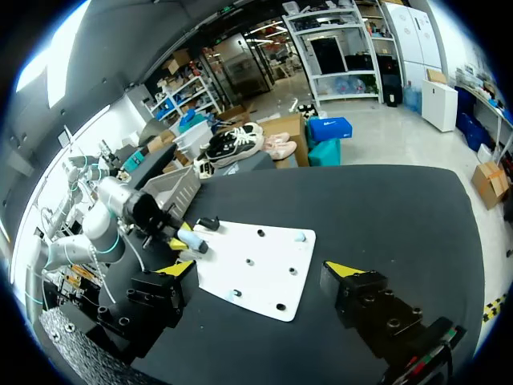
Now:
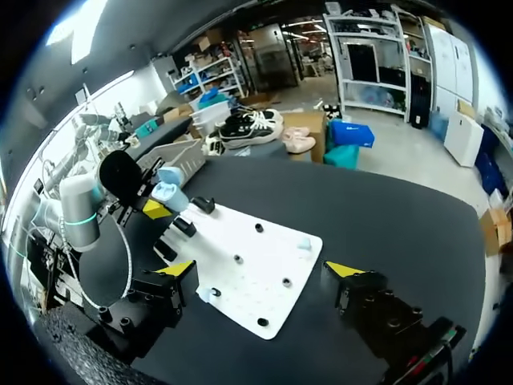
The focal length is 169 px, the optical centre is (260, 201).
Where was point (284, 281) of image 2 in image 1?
[290, 270]
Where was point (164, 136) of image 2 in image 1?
[154, 166]
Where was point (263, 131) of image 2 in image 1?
[246, 145]
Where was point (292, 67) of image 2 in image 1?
[261, 73]
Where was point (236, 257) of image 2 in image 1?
[248, 261]
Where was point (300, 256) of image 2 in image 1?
[299, 247]
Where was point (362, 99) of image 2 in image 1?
[334, 90]
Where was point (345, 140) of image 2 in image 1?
[325, 136]
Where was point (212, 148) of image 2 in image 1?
[202, 170]
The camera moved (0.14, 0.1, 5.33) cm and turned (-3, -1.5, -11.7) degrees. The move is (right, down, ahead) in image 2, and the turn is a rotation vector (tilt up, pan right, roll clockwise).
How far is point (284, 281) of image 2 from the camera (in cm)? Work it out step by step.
Match in image 1: (290, 270)
Lens distortion: too large to triangulate
Depth ≈ 19.8 cm
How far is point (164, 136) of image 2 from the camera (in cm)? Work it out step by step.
Match in image 1: (154, 166)
Lens distortion: too large to triangulate
Depth ≈ 116.9 cm
